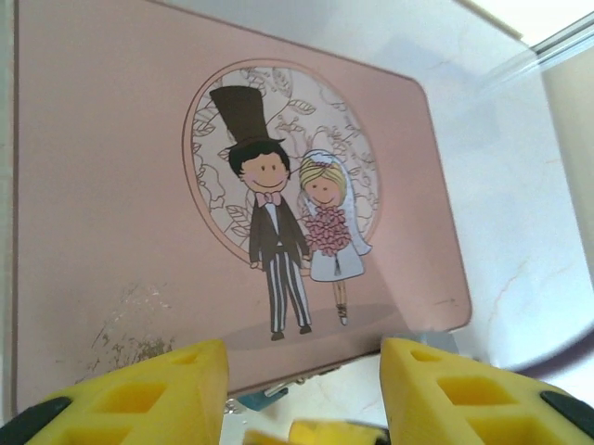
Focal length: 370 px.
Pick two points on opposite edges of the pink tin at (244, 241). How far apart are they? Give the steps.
Physical size ≈ 17.3 cm
Opposite edges: (244, 30), (244, 391)
Apparent size = 391 - 30 = 361 px
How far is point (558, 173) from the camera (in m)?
0.574
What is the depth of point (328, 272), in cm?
18.3
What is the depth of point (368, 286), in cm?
19.5
